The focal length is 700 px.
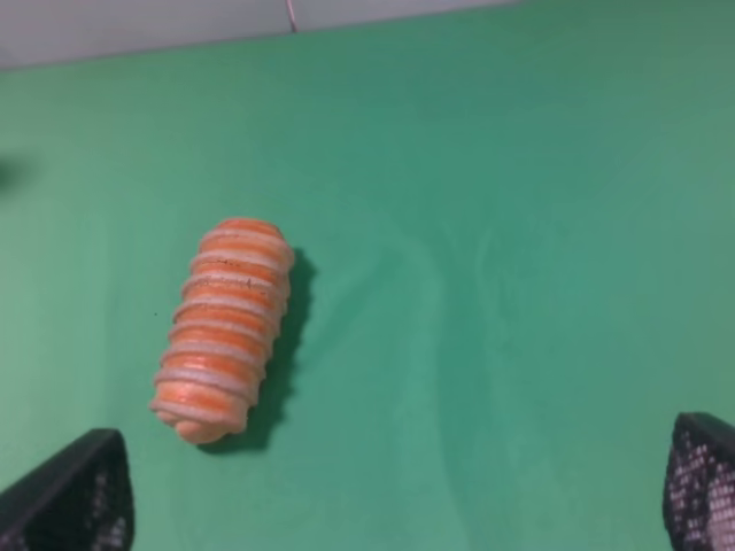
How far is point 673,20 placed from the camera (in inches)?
23.88

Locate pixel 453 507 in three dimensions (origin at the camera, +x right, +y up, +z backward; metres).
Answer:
(0.042, -0.116, -0.353)

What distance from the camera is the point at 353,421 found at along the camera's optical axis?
1.281 feet

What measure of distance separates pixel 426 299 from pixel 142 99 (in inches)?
13.17

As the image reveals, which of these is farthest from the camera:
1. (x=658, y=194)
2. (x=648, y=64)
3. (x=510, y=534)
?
(x=648, y=64)

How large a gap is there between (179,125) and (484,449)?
37.4 cm

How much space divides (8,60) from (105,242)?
277mm

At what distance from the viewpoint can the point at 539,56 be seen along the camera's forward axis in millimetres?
594

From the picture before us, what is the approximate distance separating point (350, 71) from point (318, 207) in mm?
166

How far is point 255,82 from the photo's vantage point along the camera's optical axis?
61.3 cm

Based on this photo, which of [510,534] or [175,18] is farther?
[175,18]

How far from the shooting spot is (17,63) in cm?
66.0

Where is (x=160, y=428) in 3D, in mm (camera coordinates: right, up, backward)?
(-120, -87, -401)

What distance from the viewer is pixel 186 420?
373 millimetres

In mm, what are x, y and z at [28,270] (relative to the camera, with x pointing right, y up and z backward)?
(-238, 4, -492)

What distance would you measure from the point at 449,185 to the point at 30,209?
0.316 meters

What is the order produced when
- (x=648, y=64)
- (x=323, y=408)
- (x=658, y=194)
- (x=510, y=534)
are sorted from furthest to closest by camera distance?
(x=648, y=64)
(x=658, y=194)
(x=323, y=408)
(x=510, y=534)

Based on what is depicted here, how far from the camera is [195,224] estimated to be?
0.507 m

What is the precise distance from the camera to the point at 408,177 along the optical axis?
516 mm

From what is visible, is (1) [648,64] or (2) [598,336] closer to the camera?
(2) [598,336]

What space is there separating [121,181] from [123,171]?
0.012 metres

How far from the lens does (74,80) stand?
2.102 ft

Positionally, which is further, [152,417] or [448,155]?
[448,155]
